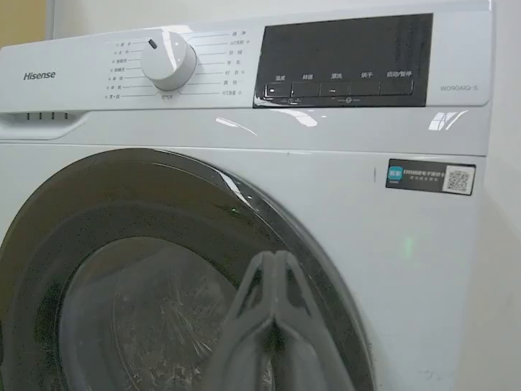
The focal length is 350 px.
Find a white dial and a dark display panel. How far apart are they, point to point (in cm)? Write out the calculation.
White dial: at (168, 57), depth ≈ 34.7 cm
Dark display panel: at (345, 57), depth ≈ 31.0 cm
Difference across the image ≈ 16.9 cm
Depth difference = 34.7 - 31.0 = 3.7 cm
Straight-line distance = √(difference across the image² + depth difference²) = √(16.9² + 3.7²) = 17.3 cm
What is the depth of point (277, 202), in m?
0.336
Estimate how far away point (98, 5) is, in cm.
98.4
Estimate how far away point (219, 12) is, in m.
0.865
